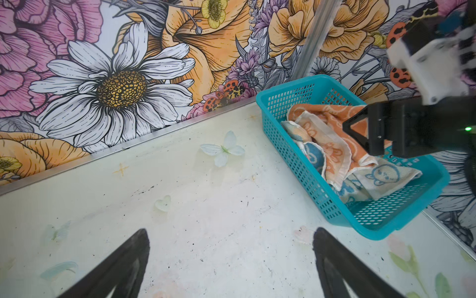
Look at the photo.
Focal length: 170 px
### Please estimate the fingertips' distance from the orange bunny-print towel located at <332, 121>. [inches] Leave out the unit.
16.5

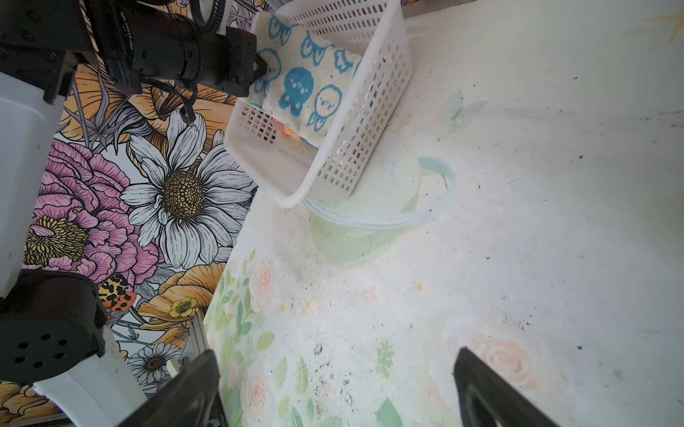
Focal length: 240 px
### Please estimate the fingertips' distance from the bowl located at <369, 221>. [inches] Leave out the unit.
9.3

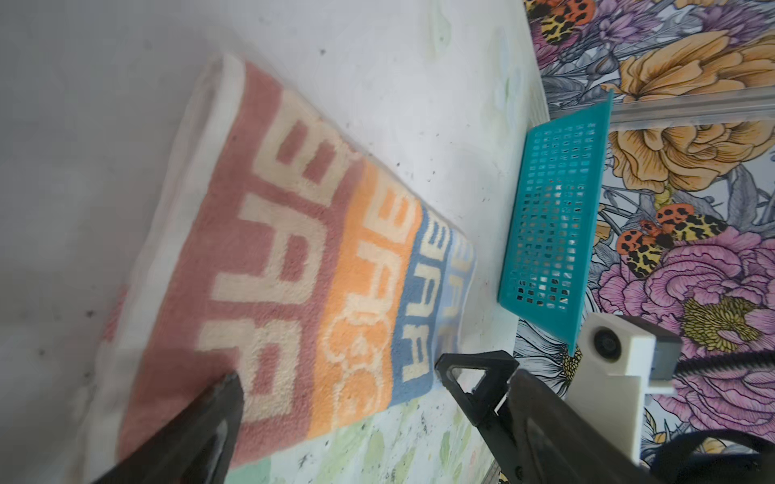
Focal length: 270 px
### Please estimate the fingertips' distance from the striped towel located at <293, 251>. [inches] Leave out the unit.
2.3

